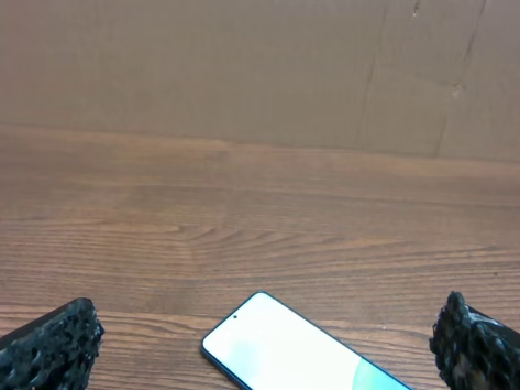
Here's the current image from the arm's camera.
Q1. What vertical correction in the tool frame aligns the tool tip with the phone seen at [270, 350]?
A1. Down: 15.1 centimeters.

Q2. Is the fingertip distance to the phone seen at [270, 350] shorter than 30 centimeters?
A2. Yep.

